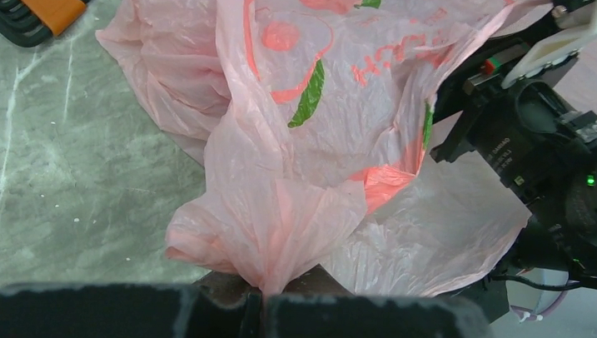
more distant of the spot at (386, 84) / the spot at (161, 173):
spot at (161, 173)
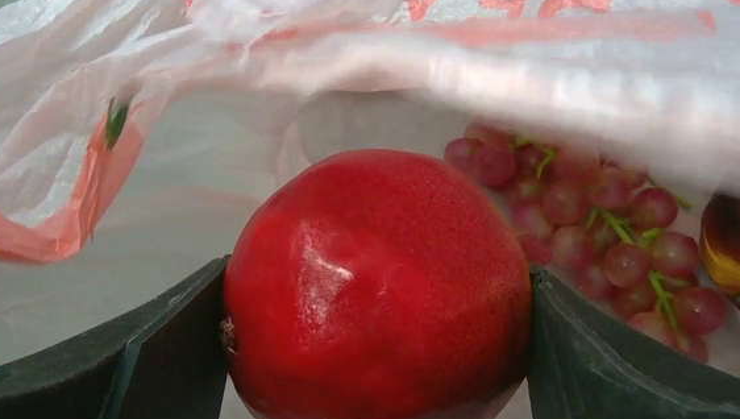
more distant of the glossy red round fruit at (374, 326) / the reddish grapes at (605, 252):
reddish grapes
